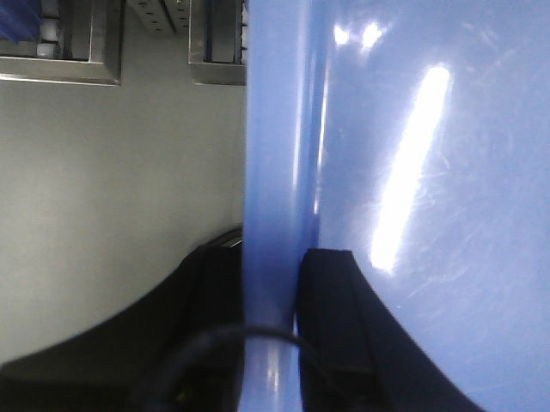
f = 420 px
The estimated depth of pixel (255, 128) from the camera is 108 mm.
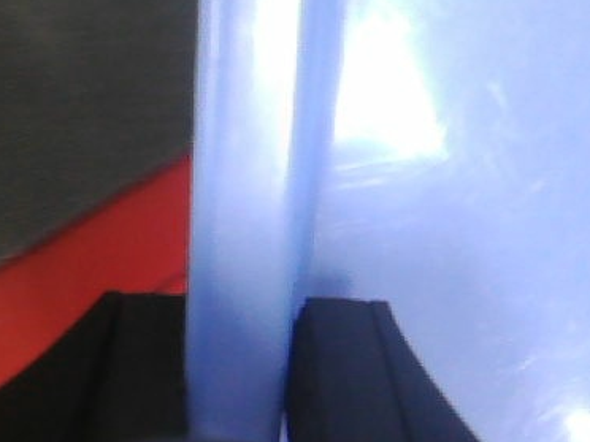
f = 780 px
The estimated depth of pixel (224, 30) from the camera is 94 mm.
